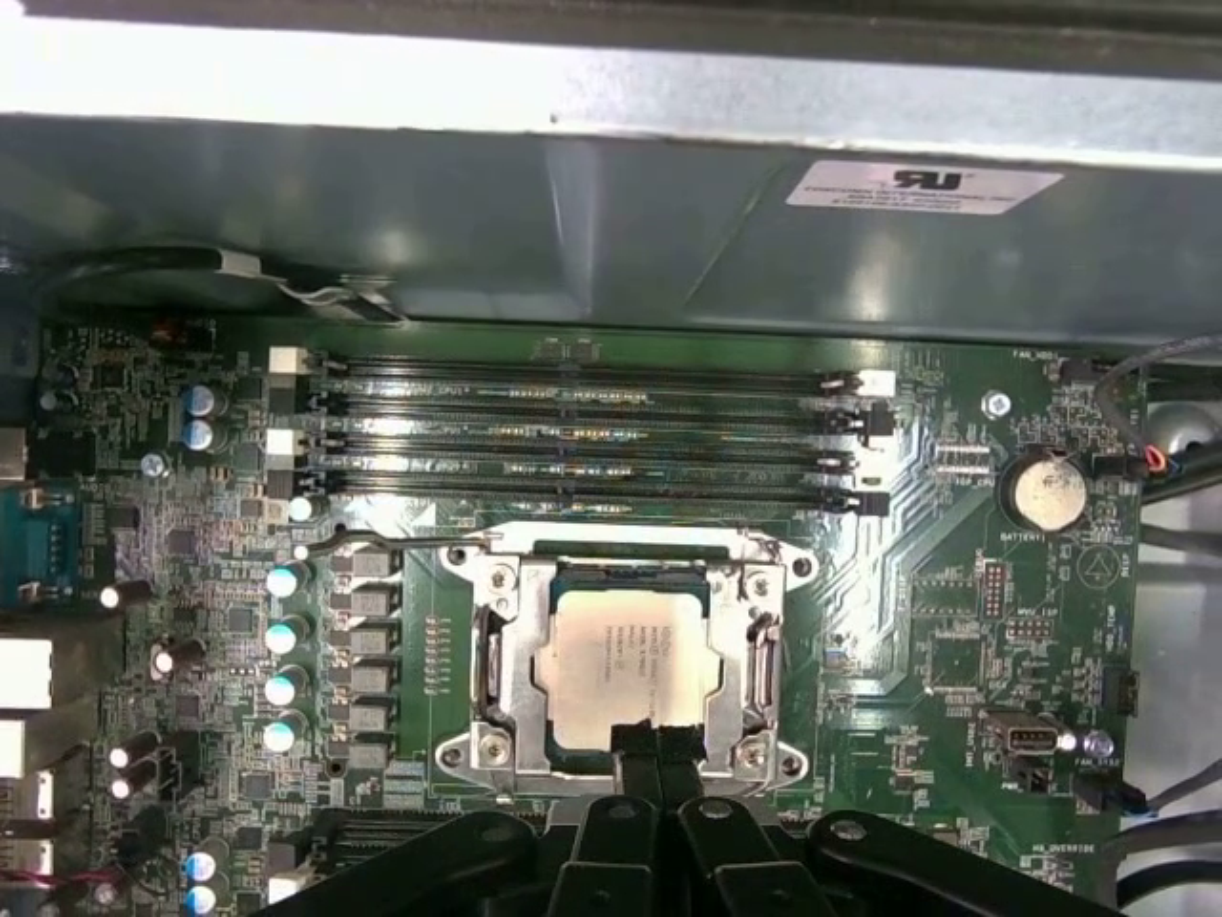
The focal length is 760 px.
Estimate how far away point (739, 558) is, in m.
0.207
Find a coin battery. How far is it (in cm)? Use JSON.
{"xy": [1049, 493], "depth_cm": 20.7}
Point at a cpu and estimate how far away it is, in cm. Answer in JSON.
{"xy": [625, 658], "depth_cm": 20.3}
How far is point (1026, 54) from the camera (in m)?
0.058
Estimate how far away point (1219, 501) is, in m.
0.232
